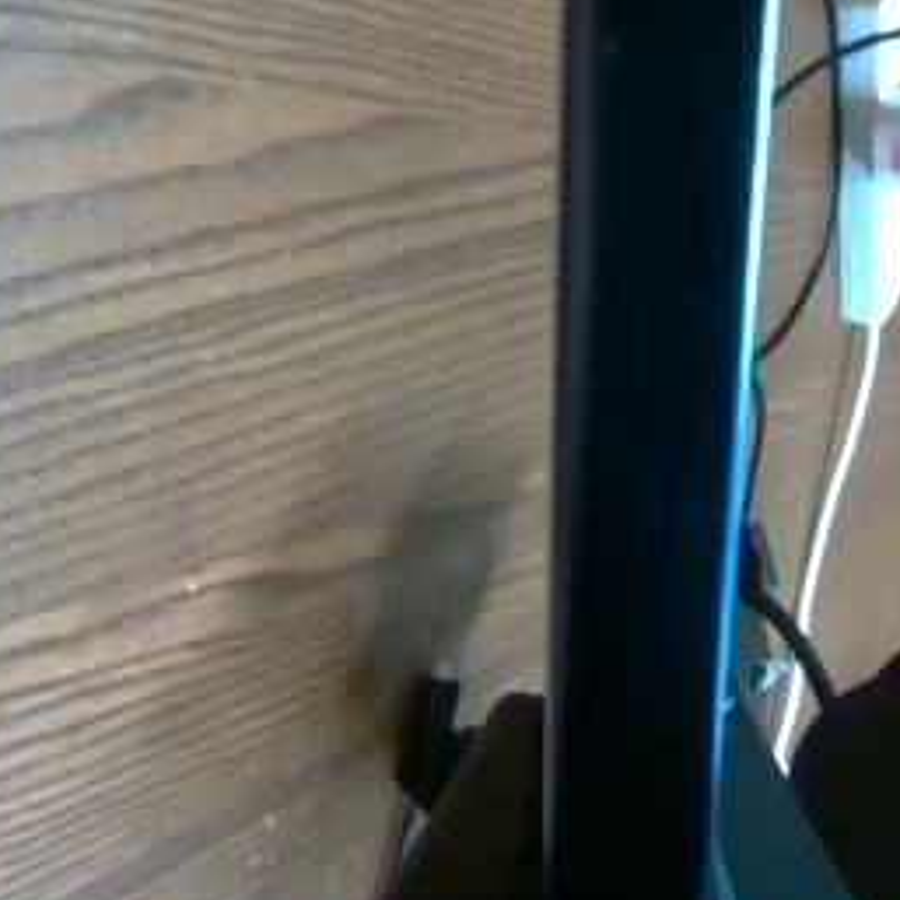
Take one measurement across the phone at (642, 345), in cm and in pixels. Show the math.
Physical span ~ 1.0 cm
Edge pixels: (556, 343), (752, 348)
Span in pixels = sqrt((752 - 556)**2 + (348 - 343)**2) = 196 px
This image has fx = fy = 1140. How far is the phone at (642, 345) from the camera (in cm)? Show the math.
Depth = focal length * physical span / span in pixels = 1140 * 1.0 / 196 = 5.8 cm
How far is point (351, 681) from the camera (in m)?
0.35
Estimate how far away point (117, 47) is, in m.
0.24
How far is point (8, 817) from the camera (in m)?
0.25
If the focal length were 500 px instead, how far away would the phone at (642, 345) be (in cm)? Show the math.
Depth = focal length * physical span / span in pixels = 500 * 1.0 / 196 = 2.6 cm
